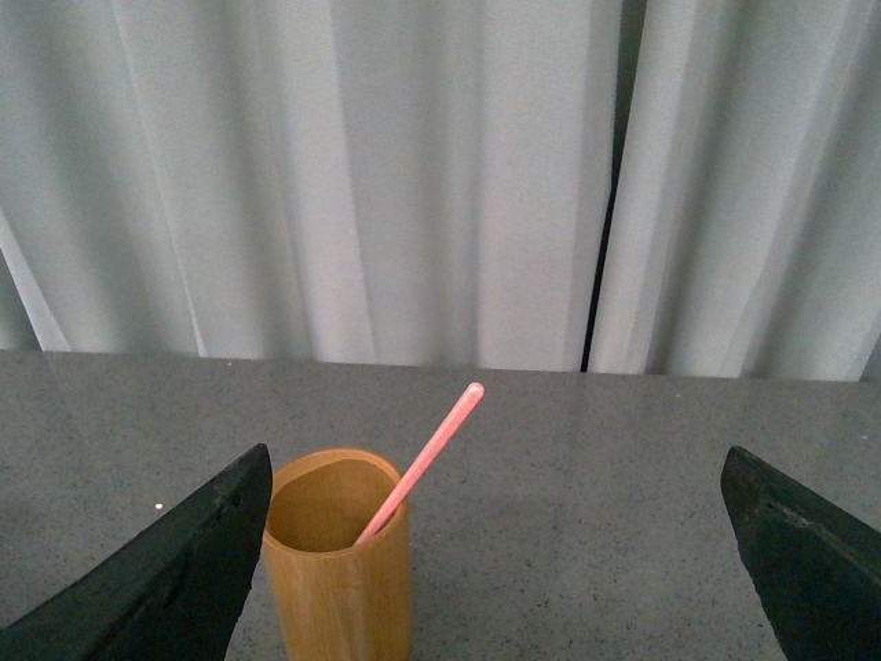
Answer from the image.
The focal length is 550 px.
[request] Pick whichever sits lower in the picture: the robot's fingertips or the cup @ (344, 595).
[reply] In the picture, the cup @ (344, 595) appears lower than the robot's fingertips.
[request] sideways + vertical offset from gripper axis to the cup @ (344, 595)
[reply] The alignment correction needed for the cup @ (344, 595) in the end effector's frame is 0.057 m to the left and 0.179 m down.
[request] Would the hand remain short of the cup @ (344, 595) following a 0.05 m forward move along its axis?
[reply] Yes
